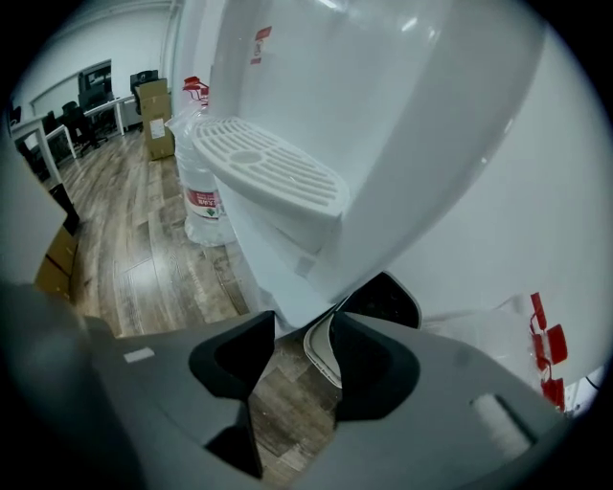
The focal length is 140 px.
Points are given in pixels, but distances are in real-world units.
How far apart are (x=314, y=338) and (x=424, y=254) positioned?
0.352m

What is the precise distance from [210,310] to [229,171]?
18.80 inches

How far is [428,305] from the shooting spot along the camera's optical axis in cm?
30.1

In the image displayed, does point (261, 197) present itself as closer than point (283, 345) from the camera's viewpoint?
Yes

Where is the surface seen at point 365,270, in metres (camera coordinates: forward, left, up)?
(0.061, -0.027, -0.013)

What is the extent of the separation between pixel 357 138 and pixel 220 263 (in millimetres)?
555

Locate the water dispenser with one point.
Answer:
(383, 124)

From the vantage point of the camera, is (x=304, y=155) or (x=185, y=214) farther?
(x=185, y=214)

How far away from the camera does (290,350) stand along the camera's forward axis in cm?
37.2

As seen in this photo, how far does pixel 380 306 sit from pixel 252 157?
0.441 metres

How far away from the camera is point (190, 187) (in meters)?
0.333

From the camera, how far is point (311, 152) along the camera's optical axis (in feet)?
0.285

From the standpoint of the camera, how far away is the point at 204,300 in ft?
1.278

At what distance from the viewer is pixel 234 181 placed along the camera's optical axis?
0.212 feet

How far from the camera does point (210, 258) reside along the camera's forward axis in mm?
481

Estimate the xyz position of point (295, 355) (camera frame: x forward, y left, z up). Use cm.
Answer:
(36.6, 3.0, -33.9)

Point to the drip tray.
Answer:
(273,171)

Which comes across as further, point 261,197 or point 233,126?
point 233,126

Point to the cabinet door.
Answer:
(267, 278)

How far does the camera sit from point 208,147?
3.08 inches
